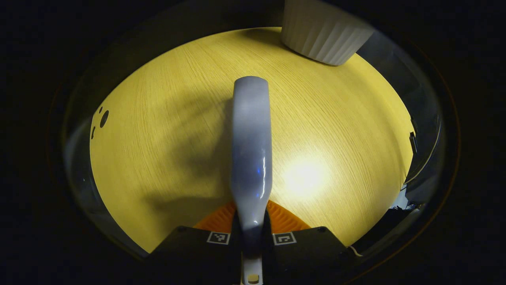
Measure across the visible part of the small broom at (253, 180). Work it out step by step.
Real span ~ 3.5 cm
Opposite edges: (231, 180), (272, 180)
Span in the image = 272 - 231 = 41 px
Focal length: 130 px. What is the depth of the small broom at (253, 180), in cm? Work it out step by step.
Distance from the camera = focal length * real span / span in the image = 130 * 3.5 / 41 = 11.1 cm
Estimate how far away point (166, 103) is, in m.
0.163
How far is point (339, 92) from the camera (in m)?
0.176
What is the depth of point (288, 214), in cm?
9.9
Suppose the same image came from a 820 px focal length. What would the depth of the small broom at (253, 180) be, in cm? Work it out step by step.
Distance from the camera = focal length * real span / span in the image = 820 * 3.5 / 41 = 70.0 cm
